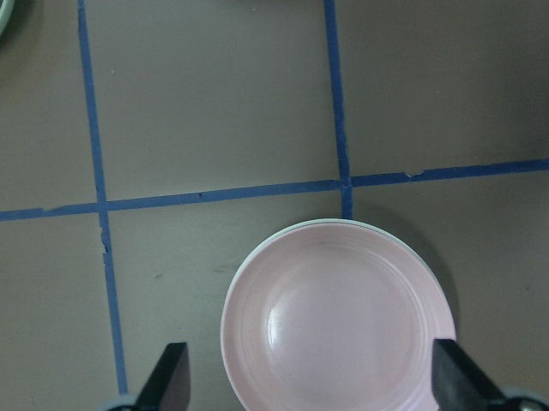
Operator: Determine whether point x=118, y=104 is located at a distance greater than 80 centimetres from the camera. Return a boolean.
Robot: False
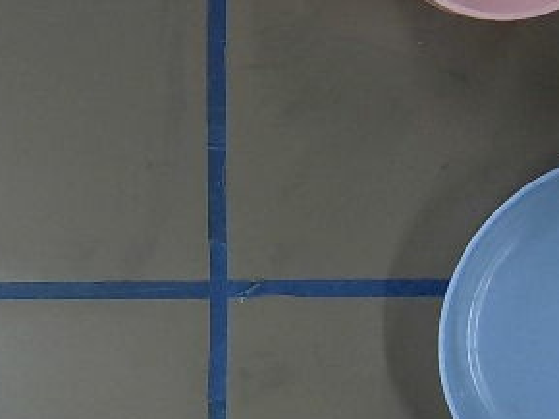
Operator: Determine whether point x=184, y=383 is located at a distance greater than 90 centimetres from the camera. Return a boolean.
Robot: False
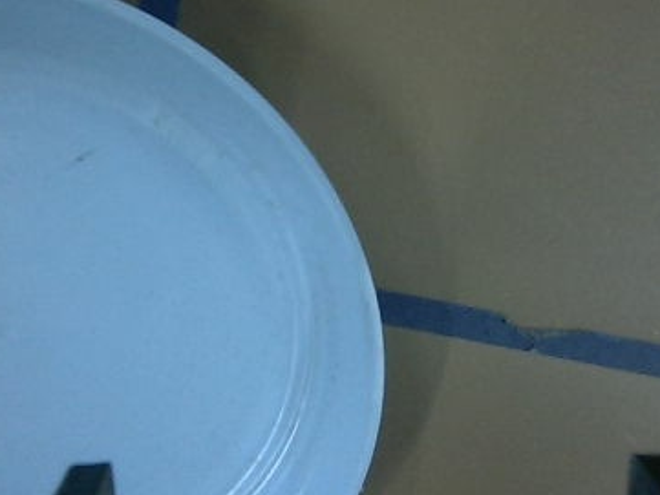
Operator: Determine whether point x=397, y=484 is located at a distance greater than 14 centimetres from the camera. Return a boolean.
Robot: True
